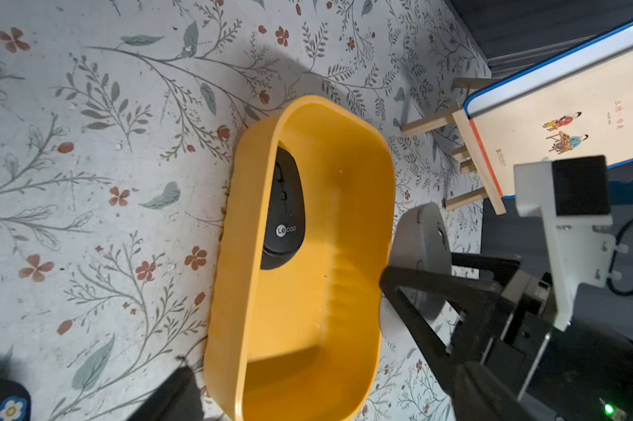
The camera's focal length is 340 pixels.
### If I poke the flower-sticker mouse at 9,413 on its right side, will it slide toward the centre of the photo?
(A) yes
(B) no
B

### Someone named the side of the dark mouse at 286,201 that the flower-sticker mouse at 9,413 is on and got it wrong. Which side did they name, right or left?
(A) left
(B) right
B

### If a portrait-mode effect kept the foreground crisp and blurred the background, which of the dark mouse at 286,201 or the flower-sticker mouse at 9,413 would end up sharper?
(A) the flower-sticker mouse
(B) the dark mouse
A

### Relative to the dark mouse at 286,201, does the flower-sticker mouse at 9,413 belong to the foreground or the background of the shot?
(A) the foreground
(B) the background
A

